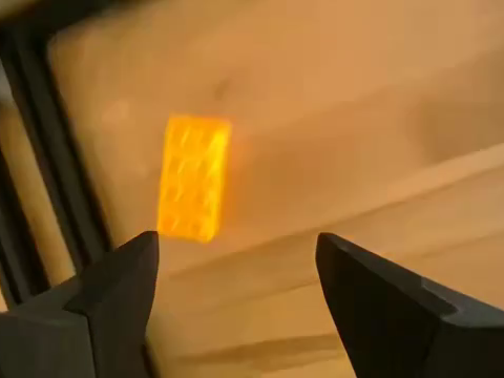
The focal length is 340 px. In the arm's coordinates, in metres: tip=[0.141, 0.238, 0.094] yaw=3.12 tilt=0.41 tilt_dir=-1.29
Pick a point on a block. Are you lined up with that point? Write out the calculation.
Block: at (193, 177)
Going straight down, the gripper lands at: (244, 230)
Gap right in the image ~ -0.028 m
Gap up in the image ~ 0.030 m
Image right, in the arm's axes = (cos(yaw), sin(yaw)) = (cos(3.12), sin(3.12)) = (-1.000, 0.022)
Image up, in the arm's axes = (-sin(yaw), cos(yaw)) = (-0.022, -1.000)
Move = gap right * image right + gap up * image up = -0.028 * (-1.000, 0.022) + 0.030 * (-0.022, -1.000) = (0.027, -0.031) m
New position = tip + move = (0.141, 0.238) + (0.027, -0.031) = (0.168, 0.207) m
Distance to move = sqrt(0.027**2 + (-0.031)**2) = 0.041 m
Lined up (within 0.02 m)? 0.041 >= 0.02, so no
